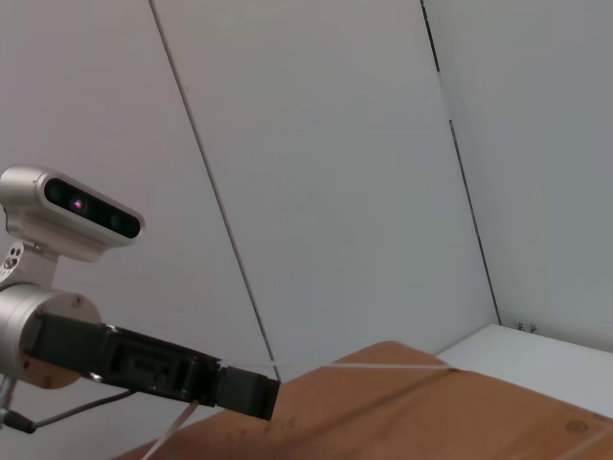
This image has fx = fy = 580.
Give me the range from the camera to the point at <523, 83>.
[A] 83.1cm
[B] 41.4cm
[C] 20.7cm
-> A
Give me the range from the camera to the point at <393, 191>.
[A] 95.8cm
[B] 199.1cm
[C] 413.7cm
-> A
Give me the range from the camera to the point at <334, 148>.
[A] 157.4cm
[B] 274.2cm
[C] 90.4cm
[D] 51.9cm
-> C
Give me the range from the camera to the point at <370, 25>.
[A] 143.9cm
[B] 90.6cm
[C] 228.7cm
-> B
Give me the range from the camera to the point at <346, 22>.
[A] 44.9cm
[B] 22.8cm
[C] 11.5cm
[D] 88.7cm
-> D
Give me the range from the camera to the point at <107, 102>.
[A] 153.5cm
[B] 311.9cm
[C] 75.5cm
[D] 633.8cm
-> C
